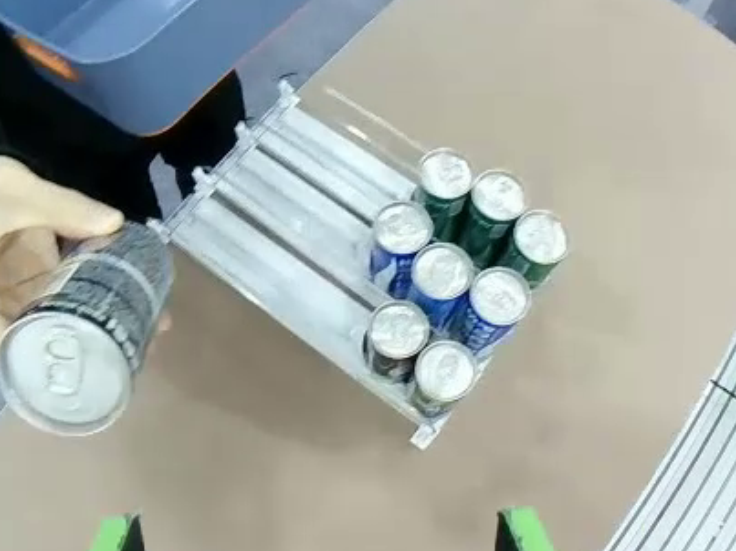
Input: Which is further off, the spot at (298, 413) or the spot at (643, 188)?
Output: The spot at (643, 188)
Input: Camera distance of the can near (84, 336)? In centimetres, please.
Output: 21.1 cm
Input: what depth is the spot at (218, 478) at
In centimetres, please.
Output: 62.9 cm
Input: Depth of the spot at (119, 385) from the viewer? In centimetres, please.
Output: 21.9 cm
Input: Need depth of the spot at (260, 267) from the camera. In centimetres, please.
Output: 70.1 cm
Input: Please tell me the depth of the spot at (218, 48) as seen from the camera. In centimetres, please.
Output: 47.8 cm
